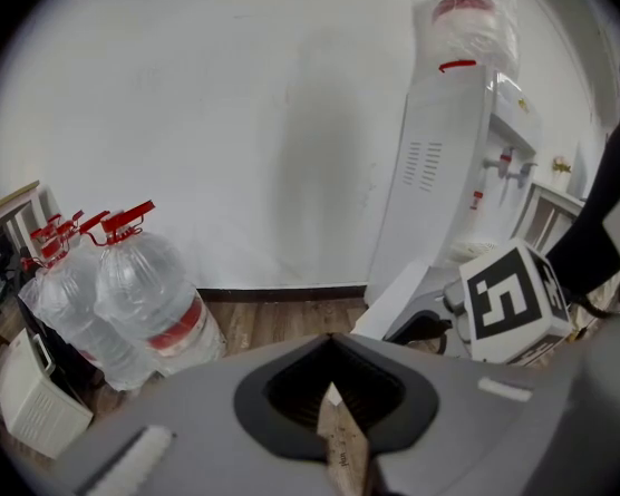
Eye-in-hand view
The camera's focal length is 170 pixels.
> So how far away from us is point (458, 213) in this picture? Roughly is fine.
253 mm.
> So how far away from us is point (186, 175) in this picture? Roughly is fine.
429 mm.
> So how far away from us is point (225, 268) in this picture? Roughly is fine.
605 mm.
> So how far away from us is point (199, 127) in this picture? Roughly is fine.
365 mm.
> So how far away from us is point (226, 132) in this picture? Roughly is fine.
384 mm.
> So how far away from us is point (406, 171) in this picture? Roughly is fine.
399 mm.
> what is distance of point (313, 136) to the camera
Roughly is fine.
408 mm.
